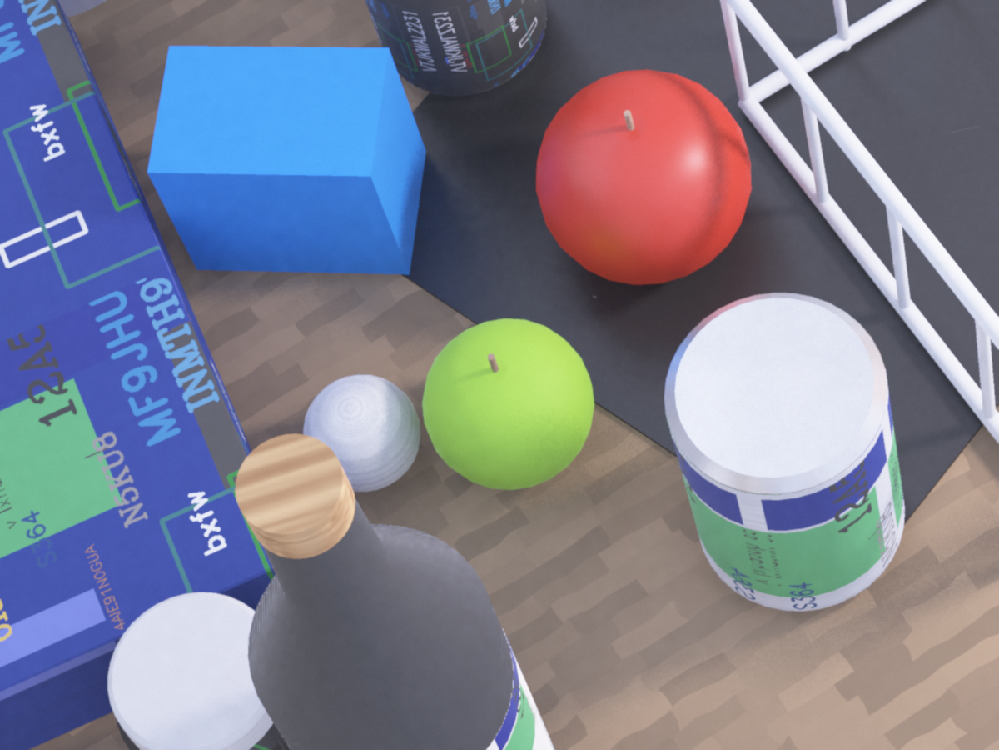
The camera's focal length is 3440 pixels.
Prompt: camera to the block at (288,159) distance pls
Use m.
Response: 1.25

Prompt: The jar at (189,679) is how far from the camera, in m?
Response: 1.14

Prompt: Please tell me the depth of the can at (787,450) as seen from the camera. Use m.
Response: 1.13

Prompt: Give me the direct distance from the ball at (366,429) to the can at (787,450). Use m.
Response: 0.18

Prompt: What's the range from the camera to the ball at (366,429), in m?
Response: 1.24

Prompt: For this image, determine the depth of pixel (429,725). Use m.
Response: 1.02

